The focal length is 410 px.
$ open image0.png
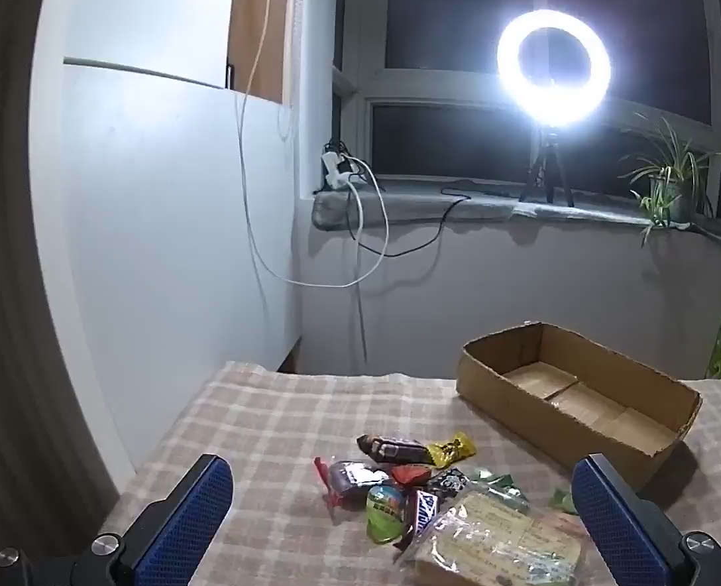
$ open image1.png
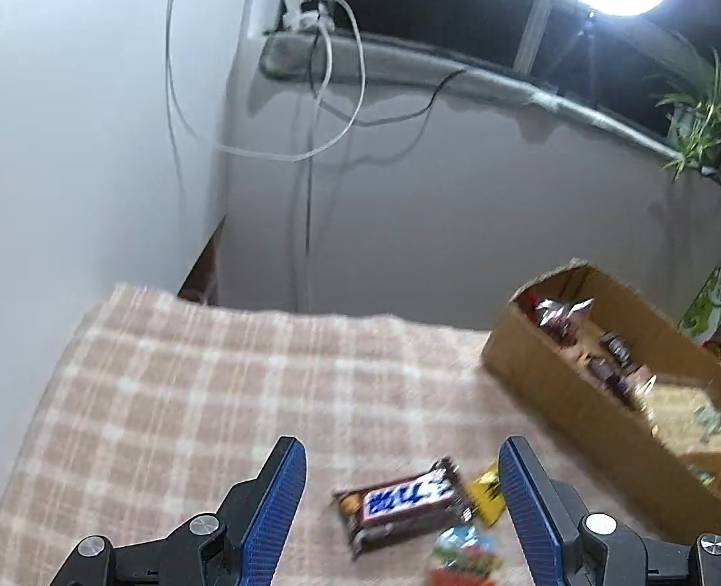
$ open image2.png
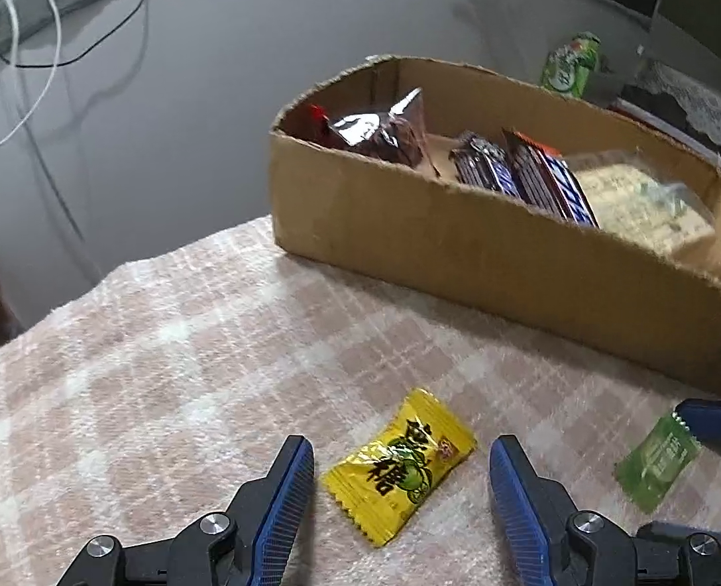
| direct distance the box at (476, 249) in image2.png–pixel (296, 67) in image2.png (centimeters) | 52.4 |
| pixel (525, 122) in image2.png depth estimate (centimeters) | 25.1 |
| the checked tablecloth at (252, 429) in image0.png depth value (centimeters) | 41.5 |
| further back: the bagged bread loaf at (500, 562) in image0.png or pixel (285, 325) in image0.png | pixel (285, 325) in image0.png |
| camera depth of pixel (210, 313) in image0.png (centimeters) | 53.4 |
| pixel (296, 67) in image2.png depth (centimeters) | 53.2 |
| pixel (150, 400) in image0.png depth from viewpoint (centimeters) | 39.1 |
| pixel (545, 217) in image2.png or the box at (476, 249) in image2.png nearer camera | pixel (545, 217) in image2.png |
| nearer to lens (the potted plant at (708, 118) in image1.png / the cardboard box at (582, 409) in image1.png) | cardboard box |
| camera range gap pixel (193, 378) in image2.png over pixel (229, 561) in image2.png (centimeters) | 7.6 |
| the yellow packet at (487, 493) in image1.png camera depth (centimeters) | 21.1 |
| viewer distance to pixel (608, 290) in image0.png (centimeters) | 81.5 |
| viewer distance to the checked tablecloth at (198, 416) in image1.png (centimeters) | 23.4 |
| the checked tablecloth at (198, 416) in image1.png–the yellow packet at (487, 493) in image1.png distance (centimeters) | 18.4 |
